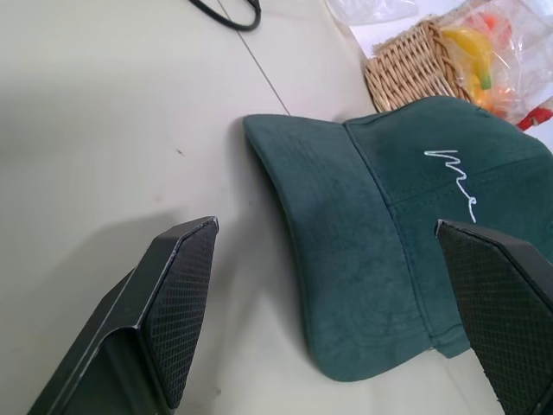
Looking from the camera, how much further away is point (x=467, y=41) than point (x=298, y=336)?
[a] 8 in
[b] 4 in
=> a
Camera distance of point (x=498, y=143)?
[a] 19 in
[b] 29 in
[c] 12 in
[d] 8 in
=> d
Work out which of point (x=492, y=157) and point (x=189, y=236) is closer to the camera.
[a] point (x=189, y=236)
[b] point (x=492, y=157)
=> a
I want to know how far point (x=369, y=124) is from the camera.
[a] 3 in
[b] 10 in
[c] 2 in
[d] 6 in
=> b
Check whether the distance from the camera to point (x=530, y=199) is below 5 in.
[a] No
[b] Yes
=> a
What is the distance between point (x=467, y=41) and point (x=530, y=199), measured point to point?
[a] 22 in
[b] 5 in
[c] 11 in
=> c
